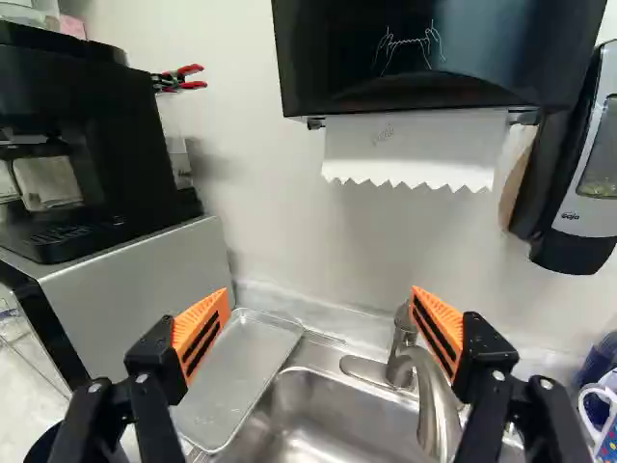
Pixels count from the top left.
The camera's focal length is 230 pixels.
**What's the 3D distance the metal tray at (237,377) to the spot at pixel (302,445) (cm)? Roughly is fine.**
23 cm

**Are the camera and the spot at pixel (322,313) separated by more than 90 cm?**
no

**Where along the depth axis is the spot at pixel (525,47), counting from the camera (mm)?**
177 mm

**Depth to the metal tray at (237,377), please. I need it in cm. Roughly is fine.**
51 cm

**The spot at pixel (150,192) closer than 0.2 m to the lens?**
no

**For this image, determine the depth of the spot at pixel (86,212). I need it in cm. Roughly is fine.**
40 cm

